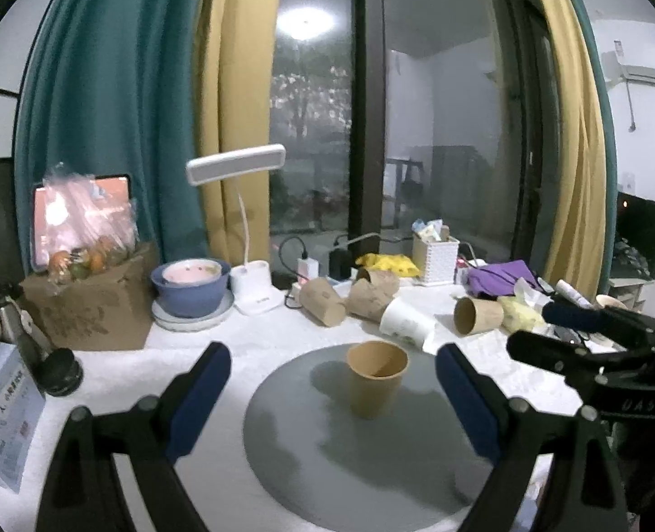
Input: Find how much deeper pixel (504, 210) is than pixel (481, 110) in this image. Roughly is fine. Tell me briefly.
Output: The front-to-back separation from pixel (481, 110) back to pixel (504, 210) is 24 centimetres.
Input: How far does pixel (402, 92) lie from the point of view of this shot? Roughly is fine. Tell me briefly.
Output: The range from the camera to pixel (402, 92) is 69 centimetres.
Input: distance camera pixel (150, 254)
Roughly is fine. Tell me briefly.
Output: Relative to the camera, pixel (150, 254) sits at a depth of 49 centimetres.
Input: how much behind pixel (327, 501) is pixel (322, 222)
Roughly is fine. Tell me briefly.
Output: Along the optical axis, pixel (322, 222) is offset behind pixel (327, 501) by 59 centimetres.
Input: At what distance from the camera does pixel (361, 86) appear? Roughly is fine. Tell me briefly.
Output: In camera coordinates, pixel (361, 86) has a depth of 63 centimetres.
Input: Any idea how far pixel (504, 210) is from pixel (322, 222)? Roughly is fine. Tell me briefly.
Output: The actual distance between pixel (504, 210) and pixel (322, 222) is close to 87 centimetres.
